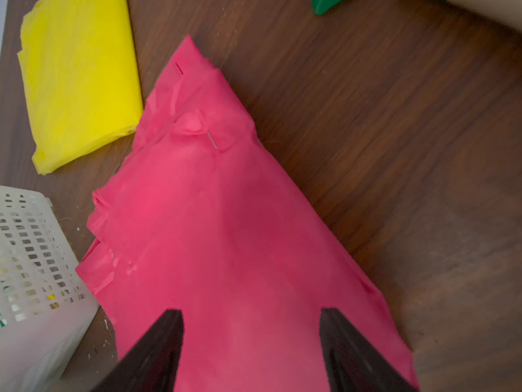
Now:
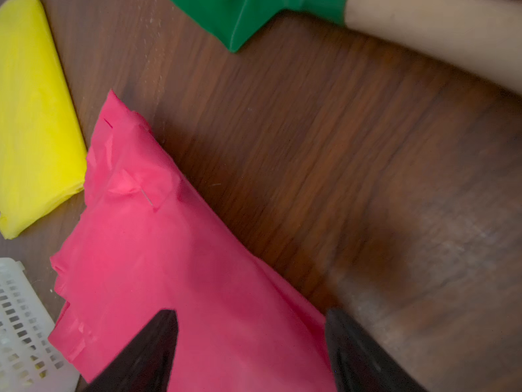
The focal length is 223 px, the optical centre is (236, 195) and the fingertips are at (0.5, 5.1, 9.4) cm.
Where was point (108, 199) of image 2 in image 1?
[172, 137]
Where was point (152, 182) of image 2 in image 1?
[222, 125]
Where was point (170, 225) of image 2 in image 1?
[236, 167]
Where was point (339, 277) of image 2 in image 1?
[385, 239]
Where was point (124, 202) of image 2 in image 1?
[188, 142]
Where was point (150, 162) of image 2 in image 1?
[223, 105]
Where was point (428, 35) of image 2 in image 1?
out of view
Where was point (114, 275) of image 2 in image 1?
[162, 212]
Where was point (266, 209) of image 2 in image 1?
[324, 168]
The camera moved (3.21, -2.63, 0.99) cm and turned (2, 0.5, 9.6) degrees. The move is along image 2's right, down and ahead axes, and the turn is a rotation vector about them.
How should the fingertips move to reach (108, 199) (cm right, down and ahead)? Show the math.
Same point in image 1: (172, 137)
Lens distortion: small
With the camera's turn undone = (172, 137) rotated by (-2, -0.5, -9.6) degrees = (162, 157)
Parallax in x = 162 - 108 = 54 px
Pixels from centre = 162 - 236 = -74 px
Depth = (focal length * move right - pixels from centre * move ahead) / parallax = (223 * 3.21 - (-74) * 0.99) / 54 = (715.83 - (-73.26)) / 54 = 789.09 / 54 = 14.6 cm
Right of the camera = (x - centre x) * depth / focal length = (108 - 236) * 14.6 / 223 = -8.4 cm
Down from the camera = (y - centre y) * depth / focal length = (199 - 195) * 14.6 / 223 = 0.3 cm
Offset = (right, down, depth) - fingertips = (-8.4, 0.3, 14.6) - (0.5, 5.1, 9.4) = (-8.9, -4.8, 5.2) cm
Is that point where the fingertips would close? no
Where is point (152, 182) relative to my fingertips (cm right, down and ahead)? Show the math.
Same point in image 1: (222, 125)
Lens distortion: small
With the camera's turn undone = (222, 125) rotated by (-2, -0.5, -9.6) degrees = (209, 137)
Parallax in x = 209 - 152 = 57 px
Pixels from centre = 209 - 236 = -27 px
Depth = (focal length * move right - pixels from centre * move ahead) / parallax = (223 * 3.21 - (-27) * 0.99) / 57 = (715.83 - (-26.73)) / 57 = 742.56 / 57 = 13.0 cm
Right of the camera = (x - centre x) * depth / focal length = (152 - 236) * 13.0 / 223 = -4.9 cm
Down from the camera = (y - centre y) * depth / focal length = (182 - 195) * 13.0 / 223 = -0.8 cm
Offset = (right, down, depth) - fingertips = (-4.9, -0.8, 13.0) - (0.5, 5.1, 9.4) = (-5.4, -5.9, 3.6) cm
Is that point where the fingertips would close? no
